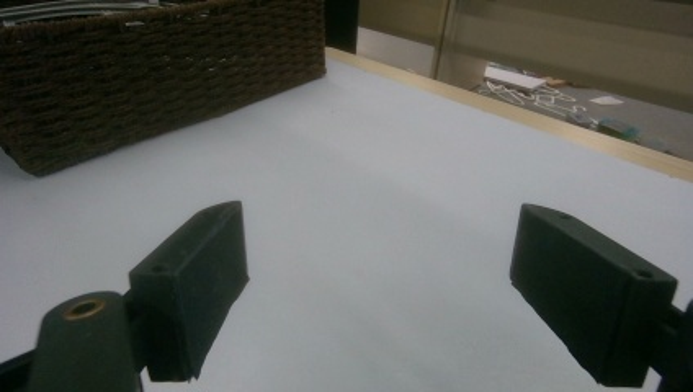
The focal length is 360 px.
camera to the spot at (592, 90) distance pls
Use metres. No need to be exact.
Along the camera's viewing axis, the spot at (592, 90) is 2.18 metres out.
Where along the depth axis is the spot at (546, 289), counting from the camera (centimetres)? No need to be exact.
The distance between the lens and the spot at (546, 289) is 9 centimetres.
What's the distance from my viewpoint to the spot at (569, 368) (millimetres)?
The depth of the spot at (569, 368) is 198 millimetres.
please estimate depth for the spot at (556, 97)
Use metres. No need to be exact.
In this image, the depth of the spot at (556, 97) is roughly 2.09 metres.
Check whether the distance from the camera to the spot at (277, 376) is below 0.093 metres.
No.
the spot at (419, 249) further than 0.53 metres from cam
No.
